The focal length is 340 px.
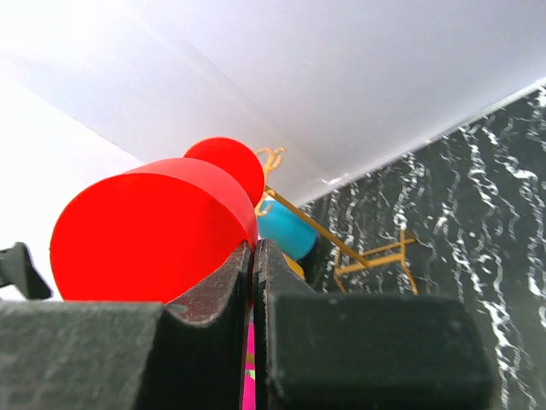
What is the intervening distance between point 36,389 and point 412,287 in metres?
0.605

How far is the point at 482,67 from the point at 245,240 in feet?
2.211

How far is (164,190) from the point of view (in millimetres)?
128

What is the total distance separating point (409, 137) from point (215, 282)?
760mm

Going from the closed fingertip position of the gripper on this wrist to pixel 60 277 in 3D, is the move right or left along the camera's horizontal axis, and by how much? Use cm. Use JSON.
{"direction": "left", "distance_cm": 7.9}

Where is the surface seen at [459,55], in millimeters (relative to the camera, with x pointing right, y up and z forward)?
(337, 277, 602)

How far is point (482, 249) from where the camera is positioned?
20.06 inches

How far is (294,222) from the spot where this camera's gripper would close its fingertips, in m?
0.384

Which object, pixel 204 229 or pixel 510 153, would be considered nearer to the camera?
pixel 204 229

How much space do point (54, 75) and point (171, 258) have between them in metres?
0.920

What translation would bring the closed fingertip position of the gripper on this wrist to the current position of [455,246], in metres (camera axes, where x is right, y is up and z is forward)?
(0.307, -0.046, 0.398)

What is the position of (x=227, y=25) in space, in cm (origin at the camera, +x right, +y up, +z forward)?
(-9.1, 35.8, 65.3)

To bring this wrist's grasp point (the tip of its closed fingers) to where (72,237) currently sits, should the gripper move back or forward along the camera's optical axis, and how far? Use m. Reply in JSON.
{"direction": "back", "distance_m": 0.018}

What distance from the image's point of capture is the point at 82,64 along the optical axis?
0.784m

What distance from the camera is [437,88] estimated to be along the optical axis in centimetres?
65.7

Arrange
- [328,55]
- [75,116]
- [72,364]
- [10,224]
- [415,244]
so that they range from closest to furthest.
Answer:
1. [72,364]
2. [415,244]
3. [328,55]
4. [10,224]
5. [75,116]

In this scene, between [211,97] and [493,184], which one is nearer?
[493,184]

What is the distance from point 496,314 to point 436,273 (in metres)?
0.112

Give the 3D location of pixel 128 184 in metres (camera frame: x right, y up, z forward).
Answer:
(-0.055, 0.009, 0.127)

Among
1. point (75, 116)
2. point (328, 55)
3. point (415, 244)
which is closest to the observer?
point (415, 244)

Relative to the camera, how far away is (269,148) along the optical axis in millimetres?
881

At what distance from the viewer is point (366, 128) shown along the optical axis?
0.767 m

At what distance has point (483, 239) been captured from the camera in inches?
20.34

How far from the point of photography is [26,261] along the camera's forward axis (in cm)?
32.9

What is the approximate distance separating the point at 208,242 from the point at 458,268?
19.97 inches

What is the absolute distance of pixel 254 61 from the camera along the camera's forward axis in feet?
2.300

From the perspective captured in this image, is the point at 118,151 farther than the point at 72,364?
Yes
